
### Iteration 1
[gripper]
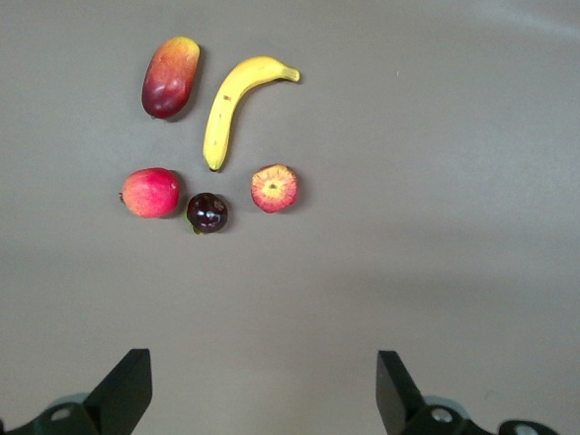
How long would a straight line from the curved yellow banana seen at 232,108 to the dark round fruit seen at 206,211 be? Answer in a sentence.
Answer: The vector from the curved yellow banana seen at 232,108 to the dark round fruit seen at 206,211 has a length of 0.153 meters.

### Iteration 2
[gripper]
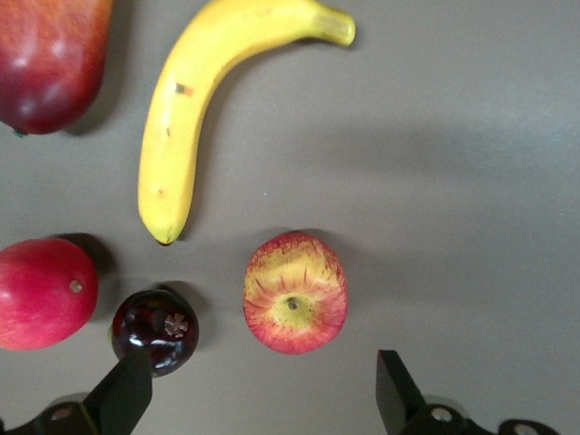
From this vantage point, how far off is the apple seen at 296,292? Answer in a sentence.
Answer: The apple seen at 296,292 has a depth from the camera of 0.226 meters.
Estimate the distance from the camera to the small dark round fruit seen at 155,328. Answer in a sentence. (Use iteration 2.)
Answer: Along the camera's viewing axis, the small dark round fruit seen at 155,328 is 0.250 meters out.
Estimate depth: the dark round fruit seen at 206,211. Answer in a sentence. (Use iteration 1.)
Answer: The distance between the lens and the dark round fruit seen at 206,211 is 0.548 meters.

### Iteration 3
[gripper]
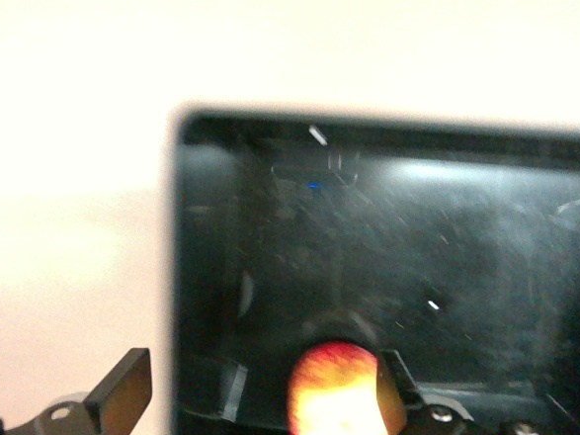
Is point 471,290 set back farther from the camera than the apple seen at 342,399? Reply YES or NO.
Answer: YES

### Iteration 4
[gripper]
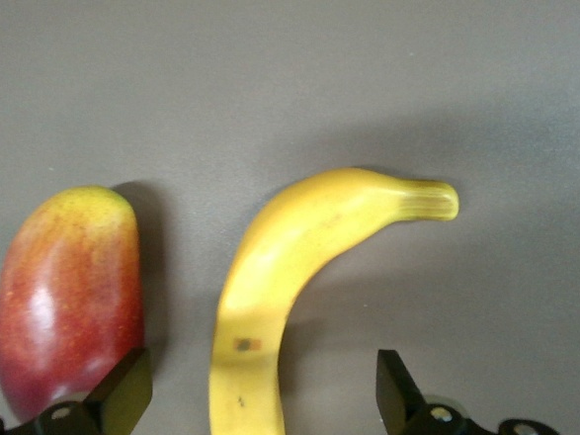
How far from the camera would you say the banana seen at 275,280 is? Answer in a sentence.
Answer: The banana seen at 275,280 appears at a camera distance of 0.162 meters.
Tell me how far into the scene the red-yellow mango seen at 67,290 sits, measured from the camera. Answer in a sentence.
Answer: From the lens, the red-yellow mango seen at 67,290 is about 0.160 meters away.
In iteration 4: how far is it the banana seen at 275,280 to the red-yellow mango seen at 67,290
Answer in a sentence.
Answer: The red-yellow mango seen at 67,290 lies at a distance from the banana seen at 275,280 of about 0.088 meters.
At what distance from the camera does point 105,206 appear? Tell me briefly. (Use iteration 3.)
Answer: Point 105,206 is at a depth of 0.286 meters.

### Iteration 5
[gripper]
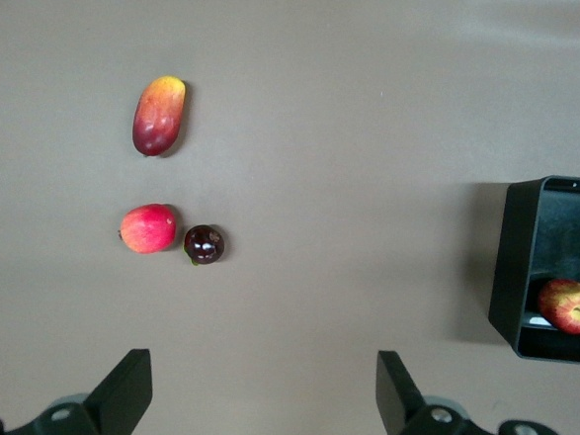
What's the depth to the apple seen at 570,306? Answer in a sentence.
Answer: The estimated depth of the apple seen at 570,306 from the camera is 0.521 meters.
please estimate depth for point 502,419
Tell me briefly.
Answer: The range from the camera to point 502,419 is 0.611 meters.
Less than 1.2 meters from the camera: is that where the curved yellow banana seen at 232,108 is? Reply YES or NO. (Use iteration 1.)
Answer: YES
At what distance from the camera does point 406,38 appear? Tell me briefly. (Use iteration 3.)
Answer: The depth at point 406,38 is 0.253 meters.
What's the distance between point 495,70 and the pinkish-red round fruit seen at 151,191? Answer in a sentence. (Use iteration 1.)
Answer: As the crow flies, point 495,70 to the pinkish-red round fruit seen at 151,191 is 0.528 meters.
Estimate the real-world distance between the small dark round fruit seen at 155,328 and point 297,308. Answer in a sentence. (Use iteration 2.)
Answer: The distance from the small dark round fruit seen at 155,328 to point 297,308 is 0.097 meters.
